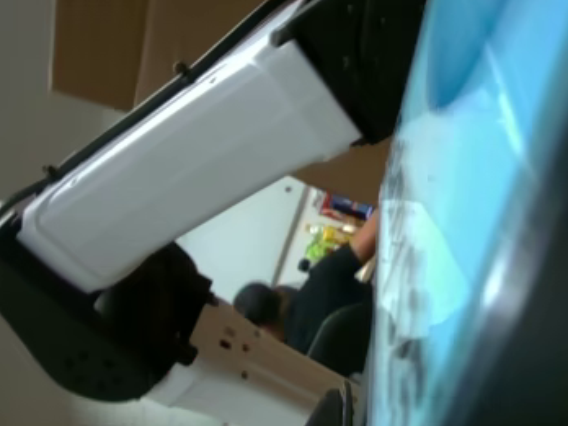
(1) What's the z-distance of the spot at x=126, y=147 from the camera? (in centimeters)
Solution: Roughly 26 cm.
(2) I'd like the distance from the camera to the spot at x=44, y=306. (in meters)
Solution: 0.31 m, roughly.
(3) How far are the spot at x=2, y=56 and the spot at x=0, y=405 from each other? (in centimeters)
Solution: Around 239 cm, point to point.
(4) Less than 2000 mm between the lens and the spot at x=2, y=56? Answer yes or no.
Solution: No.
